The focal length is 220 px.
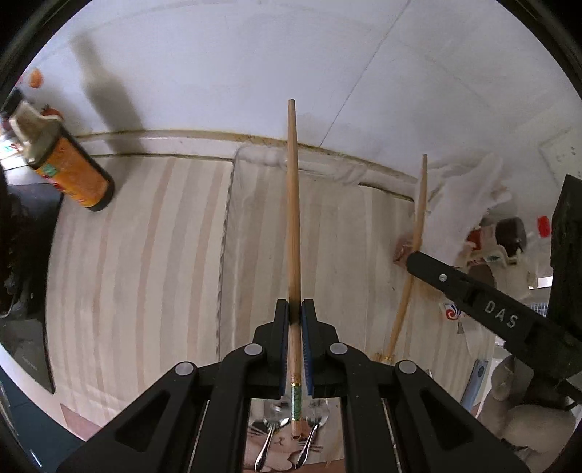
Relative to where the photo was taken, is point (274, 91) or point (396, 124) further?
point (396, 124)

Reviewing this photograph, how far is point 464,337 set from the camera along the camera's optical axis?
33.9 cm

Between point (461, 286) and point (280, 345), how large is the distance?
11.0 centimetres

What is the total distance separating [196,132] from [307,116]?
0.149 meters

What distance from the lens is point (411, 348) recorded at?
1.008 ft

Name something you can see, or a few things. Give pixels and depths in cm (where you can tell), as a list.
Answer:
- sauce bottle (69, 167)
- striped wooden counter (138, 255): 24.8 cm

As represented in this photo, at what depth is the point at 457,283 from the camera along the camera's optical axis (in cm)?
11.1

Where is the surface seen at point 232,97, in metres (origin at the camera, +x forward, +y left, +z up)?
(0.198, 0.066, 0.163)

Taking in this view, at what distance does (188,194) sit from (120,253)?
0.426 ft

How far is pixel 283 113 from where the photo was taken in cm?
22.3

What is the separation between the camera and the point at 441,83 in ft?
0.438

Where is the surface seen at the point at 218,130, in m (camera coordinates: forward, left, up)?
(0.255, 0.098, 0.153)

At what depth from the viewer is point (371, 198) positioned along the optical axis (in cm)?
33.3

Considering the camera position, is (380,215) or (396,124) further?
(380,215)

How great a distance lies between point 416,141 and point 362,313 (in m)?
0.247

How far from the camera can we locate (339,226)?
314 mm

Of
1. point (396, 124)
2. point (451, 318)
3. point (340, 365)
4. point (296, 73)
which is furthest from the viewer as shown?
point (451, 318)

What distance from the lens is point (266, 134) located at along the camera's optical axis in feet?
0.866
